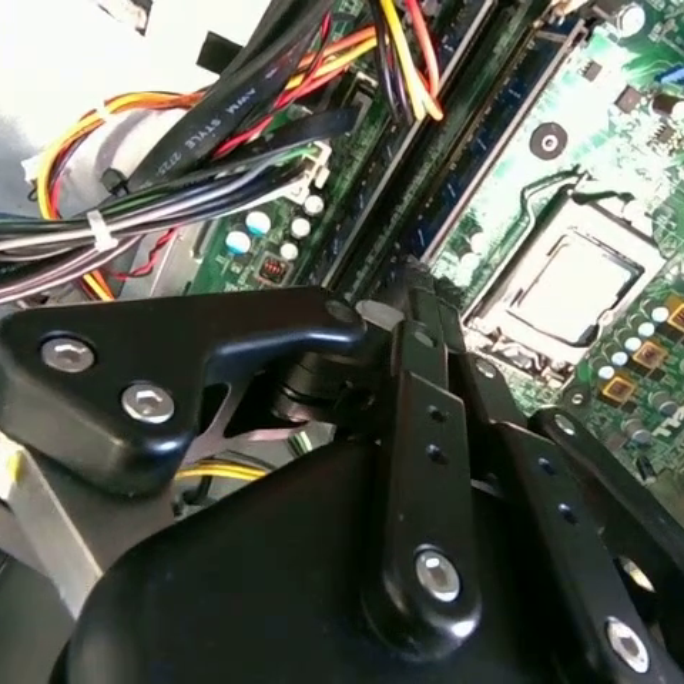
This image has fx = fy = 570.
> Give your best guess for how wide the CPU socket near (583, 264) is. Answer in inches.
roughly 2.2 inches
